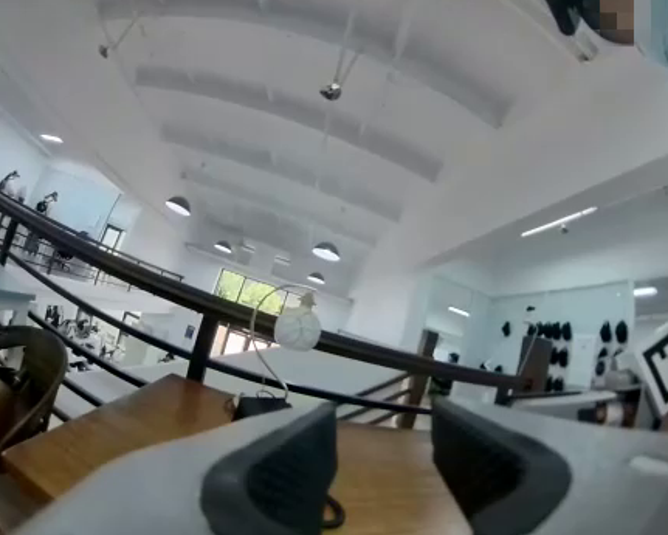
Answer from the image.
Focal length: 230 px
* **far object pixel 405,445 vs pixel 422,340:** pixel 422,340
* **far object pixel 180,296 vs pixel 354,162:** pixel 354,162
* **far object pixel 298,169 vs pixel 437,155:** pixel 298,169
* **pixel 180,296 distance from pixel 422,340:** 7.8 ft
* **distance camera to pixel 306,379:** 7.1 ft
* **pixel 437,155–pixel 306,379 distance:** 11.4 ft
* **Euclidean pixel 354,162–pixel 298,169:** 3.9 ft
